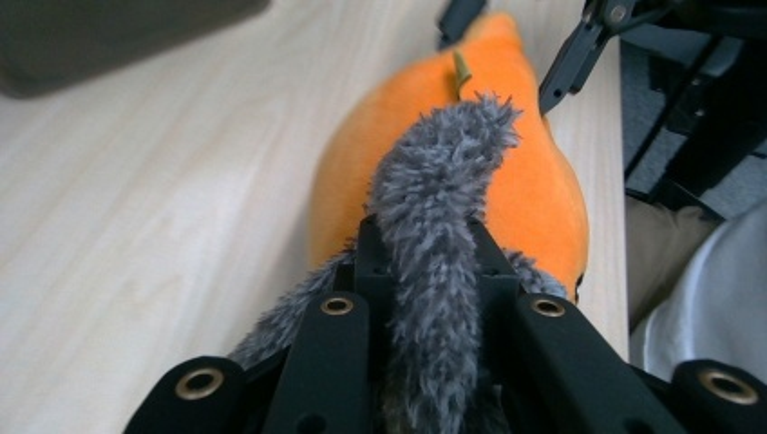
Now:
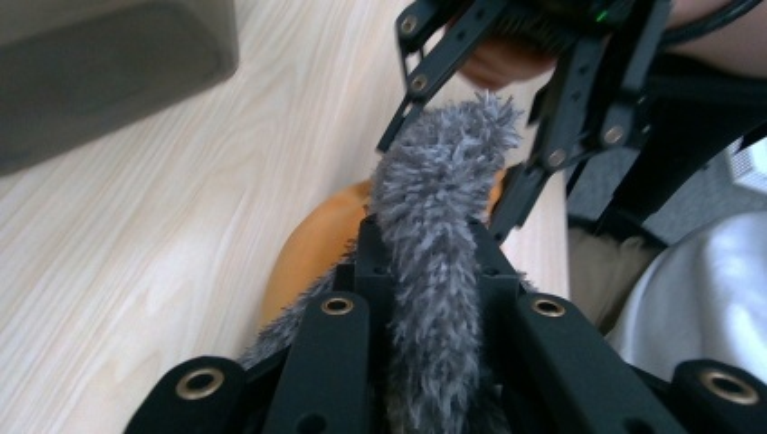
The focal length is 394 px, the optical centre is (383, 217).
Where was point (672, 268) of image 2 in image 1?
[741, 234]
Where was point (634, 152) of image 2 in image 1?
[681, 137]
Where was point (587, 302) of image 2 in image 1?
[637, 268]
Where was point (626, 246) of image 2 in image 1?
[684, 215]
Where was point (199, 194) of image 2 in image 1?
[228, 124]
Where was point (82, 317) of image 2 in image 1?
[106, 237]
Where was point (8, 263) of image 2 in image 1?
[36, 181]
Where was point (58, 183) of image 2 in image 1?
[88, 108]
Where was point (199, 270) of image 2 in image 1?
[226, 198]
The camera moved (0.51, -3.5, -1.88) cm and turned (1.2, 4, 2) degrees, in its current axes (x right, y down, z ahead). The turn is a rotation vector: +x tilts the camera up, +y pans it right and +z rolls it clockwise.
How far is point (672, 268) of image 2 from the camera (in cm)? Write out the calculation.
In image 1: (741, 234)
Lens distortion: small
With the camera's turn undone = (741, 234) rotated by (-1.2, -4, -2) degrees = (694, 230)
Disparity in y = 230 - 268 = -38 px
Pixels from centre = 230 - 217 = 13 px
Depth = (focal length * move down - pixels from centre * move ahead) / disparity = (394 * (-3.5) - 13 * (-1.88)) / (-38) = (-1379 - (-24.44)) / (-38) = -1354.56 / (-38) = 35.6 cm
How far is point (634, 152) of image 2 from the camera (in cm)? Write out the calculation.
In image 1: (681, 137)
Lens distortion: small
With the camera's turn undone = (681, 137) rotated by (-1.2, -4, -2) degrees = (636, 140)
Disparity in y = 140 - 152 = -12 px
Pixels from centre = 140 - 217 = -77 px
Depth = (focal length * move down - pixels from centre * move ahead) / disparity = (394 * (-3.5) - (-77) * (-1.88)) / (-12) = (-1379 - 144.76) / (-12) = -1523.76 / (-12) = 127.0 cm
